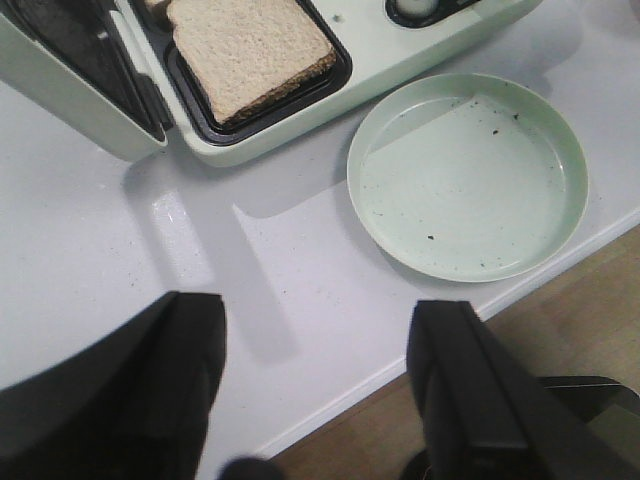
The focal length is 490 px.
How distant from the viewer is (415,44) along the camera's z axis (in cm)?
39.3

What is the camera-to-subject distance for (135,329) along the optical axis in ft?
0.30

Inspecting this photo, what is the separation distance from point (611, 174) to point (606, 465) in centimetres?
38.9

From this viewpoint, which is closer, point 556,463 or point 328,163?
point 556,463

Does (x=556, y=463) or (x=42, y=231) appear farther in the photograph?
(x=42, y=231)

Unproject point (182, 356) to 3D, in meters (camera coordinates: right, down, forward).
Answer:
(-0.026, 0.026, 0.092)

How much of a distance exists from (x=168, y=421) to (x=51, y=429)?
1.8 centimetres

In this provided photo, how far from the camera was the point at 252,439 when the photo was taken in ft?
1.15

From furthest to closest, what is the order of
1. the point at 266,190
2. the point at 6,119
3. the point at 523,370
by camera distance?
the point at 6,119 > the point at 266,190 > the point at 523,370

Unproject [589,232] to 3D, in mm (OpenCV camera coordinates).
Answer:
(206, 11, 380)

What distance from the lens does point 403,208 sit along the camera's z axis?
1.310ft

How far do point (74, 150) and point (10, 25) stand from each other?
261mm

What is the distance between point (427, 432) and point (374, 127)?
1.144 feet

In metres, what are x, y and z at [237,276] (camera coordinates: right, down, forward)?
(-0.068, 0.048, 0.398)

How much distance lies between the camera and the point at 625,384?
1012mm

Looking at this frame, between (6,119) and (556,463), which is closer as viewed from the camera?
(556,463)

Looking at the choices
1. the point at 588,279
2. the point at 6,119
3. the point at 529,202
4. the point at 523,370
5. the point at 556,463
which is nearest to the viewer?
the point at 556,463

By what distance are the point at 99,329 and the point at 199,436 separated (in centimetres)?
34.1

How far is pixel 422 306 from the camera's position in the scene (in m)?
0.11

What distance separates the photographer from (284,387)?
362mm

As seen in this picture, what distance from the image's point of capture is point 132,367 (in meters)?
0.08

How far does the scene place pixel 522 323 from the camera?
1081mm

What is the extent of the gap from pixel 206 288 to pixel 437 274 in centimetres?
18.3
